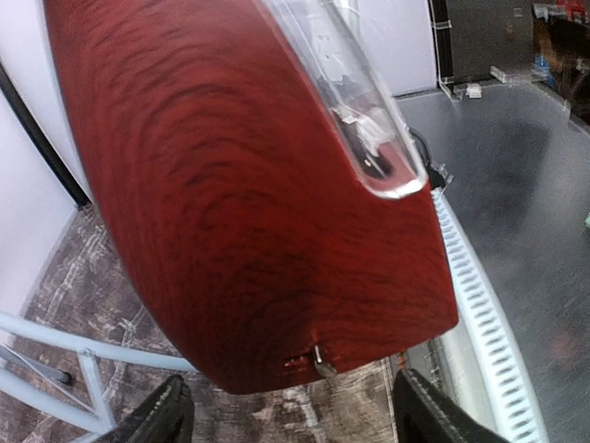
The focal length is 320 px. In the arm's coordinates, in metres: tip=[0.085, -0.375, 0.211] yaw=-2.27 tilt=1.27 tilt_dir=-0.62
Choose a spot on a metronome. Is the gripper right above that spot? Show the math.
Metronome: at (241, 185)
Going straight down, the gripper lands: below the image
Error right in the image ≈ 0.006 m
Error up in the image ≈ 0.024 m
Image right, in the arm's axes = (cos(yaw), sin(yaw)) = (cos(-2.27), sin(-2.27)) = (-0.644, -0.765)
Image up, in the arm's axes = (-sin(yaw), cos(yaw)) = (0.765, -0.644)
Move = error right × image right + error up × image up = 0.006 × (-0.644, -0.765) + 0.024 × (0.765, -0.644) = (0.014, -0.020) m
New position = tip + move = (0.085, -0.375) + (0.014, -0.020) = (0.099, -0.395) m
Length of the move = √(0.014² + (-0.020)²) = 0.024 m
Lined up (within 0.02 m)? 0.024 ≥ 0.02, so no
